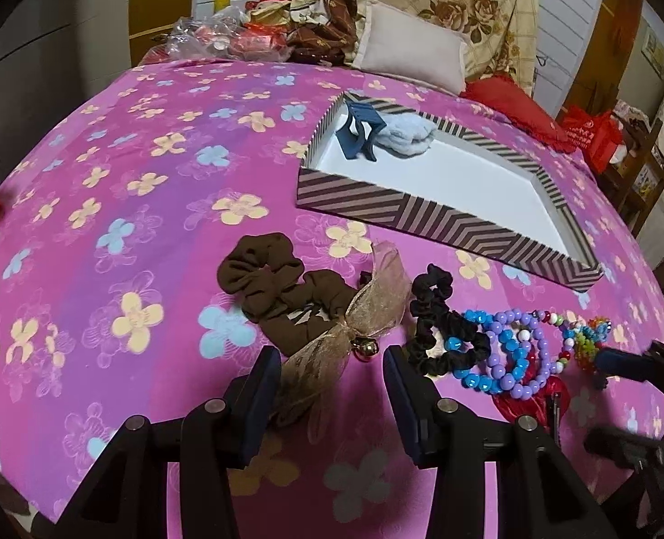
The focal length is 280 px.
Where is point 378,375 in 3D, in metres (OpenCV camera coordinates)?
(0.026, 0.060, 0.148)

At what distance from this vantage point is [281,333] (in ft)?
0.477

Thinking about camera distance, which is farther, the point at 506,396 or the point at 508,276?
the point at 508,276

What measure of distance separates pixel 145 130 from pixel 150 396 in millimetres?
348

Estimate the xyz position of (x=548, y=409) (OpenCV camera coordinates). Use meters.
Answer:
(0.144, 0.091, 0.125)

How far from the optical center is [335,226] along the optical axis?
0.704 feet

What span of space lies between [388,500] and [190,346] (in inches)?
5.39

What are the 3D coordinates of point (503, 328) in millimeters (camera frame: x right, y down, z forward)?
(123, 41, 169)

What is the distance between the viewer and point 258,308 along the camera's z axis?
137 mm

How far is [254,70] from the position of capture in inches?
19.65

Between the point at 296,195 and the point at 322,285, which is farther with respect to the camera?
the point at 296,195

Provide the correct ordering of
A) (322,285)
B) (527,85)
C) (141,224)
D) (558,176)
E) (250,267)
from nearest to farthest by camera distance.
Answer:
1. (250,267)
2. (322,285)
3. (141,224)
4. (558,176)
5. (527,85)

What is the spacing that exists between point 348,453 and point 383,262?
106mm

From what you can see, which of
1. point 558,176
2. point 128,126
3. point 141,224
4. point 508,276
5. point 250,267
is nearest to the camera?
point 250,267

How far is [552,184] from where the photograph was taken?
301 mm

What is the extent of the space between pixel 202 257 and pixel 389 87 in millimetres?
558

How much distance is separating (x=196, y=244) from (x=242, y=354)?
90 mm

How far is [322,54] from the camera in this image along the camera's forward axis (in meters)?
0.688

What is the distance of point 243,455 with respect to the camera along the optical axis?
62mm

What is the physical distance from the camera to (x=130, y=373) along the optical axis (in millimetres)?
122

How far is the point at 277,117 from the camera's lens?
0.316m

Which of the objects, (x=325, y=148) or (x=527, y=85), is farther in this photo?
(x=527, y=85)

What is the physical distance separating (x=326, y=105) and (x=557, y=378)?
446mm
